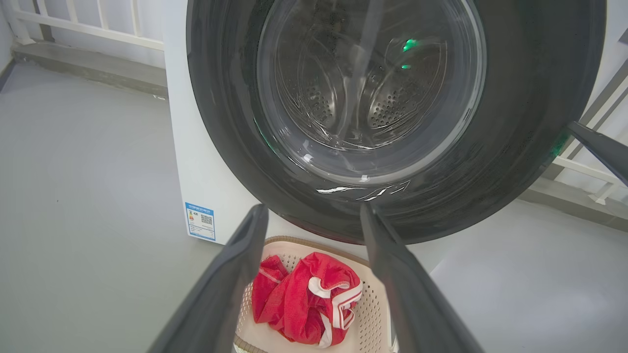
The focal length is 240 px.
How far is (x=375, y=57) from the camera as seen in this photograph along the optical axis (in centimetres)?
35.7

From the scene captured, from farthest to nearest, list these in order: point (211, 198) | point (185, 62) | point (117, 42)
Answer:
point (117, 42) → point (211, 198) → point (185, 62)

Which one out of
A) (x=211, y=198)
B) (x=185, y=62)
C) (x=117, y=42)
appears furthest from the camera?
(x=117, y=42)

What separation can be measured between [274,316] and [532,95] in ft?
1.71

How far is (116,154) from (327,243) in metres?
0.83

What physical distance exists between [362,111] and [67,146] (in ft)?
3.40

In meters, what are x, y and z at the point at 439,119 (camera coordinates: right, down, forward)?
(0.195, -0.080, 0.367)

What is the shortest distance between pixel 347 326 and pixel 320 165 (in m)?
0.31

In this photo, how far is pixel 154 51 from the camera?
3.700 ft

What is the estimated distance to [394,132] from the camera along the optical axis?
408 mm

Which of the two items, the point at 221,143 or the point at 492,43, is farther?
the point at 221,143

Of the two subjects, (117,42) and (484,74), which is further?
(117,42)

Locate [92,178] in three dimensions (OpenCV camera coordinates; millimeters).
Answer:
(-683, 23, 713)

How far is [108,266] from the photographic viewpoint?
515mm

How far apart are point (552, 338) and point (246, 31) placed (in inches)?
39.92

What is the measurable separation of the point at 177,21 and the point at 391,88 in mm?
331

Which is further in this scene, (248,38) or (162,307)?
(162,307)

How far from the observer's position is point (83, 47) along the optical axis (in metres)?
1.17

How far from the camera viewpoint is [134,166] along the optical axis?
0.80 meters

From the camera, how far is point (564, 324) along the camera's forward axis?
2.100 ft

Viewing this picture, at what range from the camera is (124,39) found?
42.01 inches

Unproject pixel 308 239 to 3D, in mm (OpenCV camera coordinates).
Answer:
(-12, 151, 527)

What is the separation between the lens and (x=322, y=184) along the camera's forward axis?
0.43 meters
